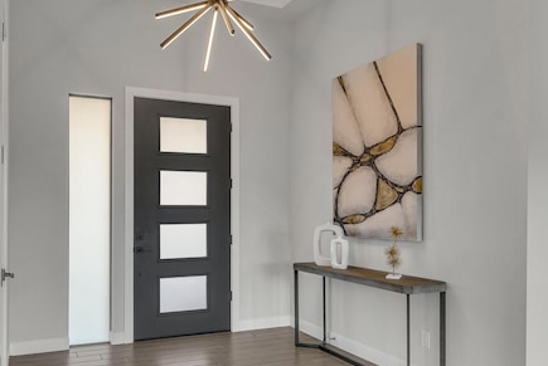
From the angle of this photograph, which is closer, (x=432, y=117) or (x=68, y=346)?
(x=432, y=117)

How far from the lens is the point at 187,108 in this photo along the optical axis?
5301mm

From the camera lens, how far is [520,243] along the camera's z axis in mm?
3114

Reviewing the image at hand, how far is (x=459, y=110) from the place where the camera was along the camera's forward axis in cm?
357

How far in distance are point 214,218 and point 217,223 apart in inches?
2.2

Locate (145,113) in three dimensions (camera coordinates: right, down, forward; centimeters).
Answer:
(-121, -65, 512)

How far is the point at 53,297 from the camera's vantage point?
471 centimetres

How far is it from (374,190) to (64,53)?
2971 mm

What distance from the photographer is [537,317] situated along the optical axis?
3.11 metres

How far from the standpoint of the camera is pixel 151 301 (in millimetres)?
5089

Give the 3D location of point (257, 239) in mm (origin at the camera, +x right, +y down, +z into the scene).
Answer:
(-167, 581, 5600)

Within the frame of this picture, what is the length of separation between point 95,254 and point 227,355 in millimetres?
1547

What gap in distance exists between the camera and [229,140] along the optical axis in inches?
217

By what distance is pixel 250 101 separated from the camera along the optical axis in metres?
5.61

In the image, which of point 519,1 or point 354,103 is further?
point 354,103

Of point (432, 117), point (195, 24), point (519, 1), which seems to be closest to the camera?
point (519, 1)

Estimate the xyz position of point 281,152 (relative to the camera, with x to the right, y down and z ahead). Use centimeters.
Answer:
(8, -32, 577)

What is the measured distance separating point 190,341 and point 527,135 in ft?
11.3

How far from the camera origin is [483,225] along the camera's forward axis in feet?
11.1

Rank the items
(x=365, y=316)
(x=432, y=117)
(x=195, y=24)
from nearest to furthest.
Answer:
(x=432, y=117), (x=365, y=316), (x=195, y=24)

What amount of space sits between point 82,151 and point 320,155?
7.32 ft

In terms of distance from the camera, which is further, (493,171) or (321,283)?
(321,283)

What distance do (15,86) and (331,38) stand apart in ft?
9.29
